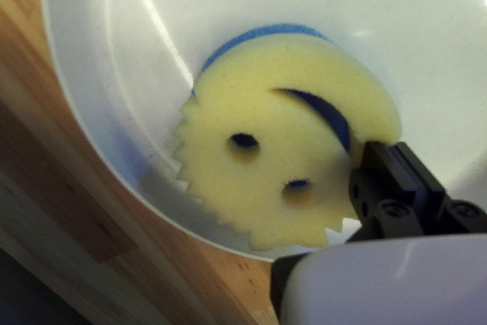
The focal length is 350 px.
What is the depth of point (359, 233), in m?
0.111
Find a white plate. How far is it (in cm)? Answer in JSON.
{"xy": [421, 60], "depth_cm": 17.2}
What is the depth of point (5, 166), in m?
0.205
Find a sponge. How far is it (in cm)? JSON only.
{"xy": [270, 147], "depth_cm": 15.8}
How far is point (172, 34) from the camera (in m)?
0.164
